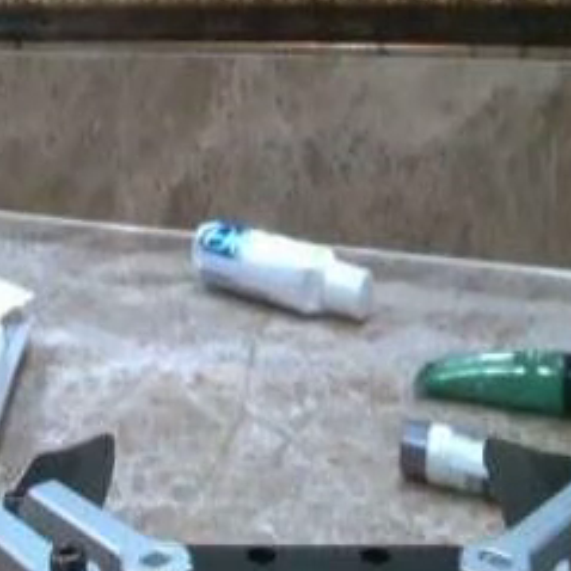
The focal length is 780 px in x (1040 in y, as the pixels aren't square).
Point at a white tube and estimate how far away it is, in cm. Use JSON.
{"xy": [297, 275], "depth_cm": 52.5}
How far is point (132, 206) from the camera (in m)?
0.689
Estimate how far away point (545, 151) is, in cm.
55.9
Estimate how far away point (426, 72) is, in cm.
58.1
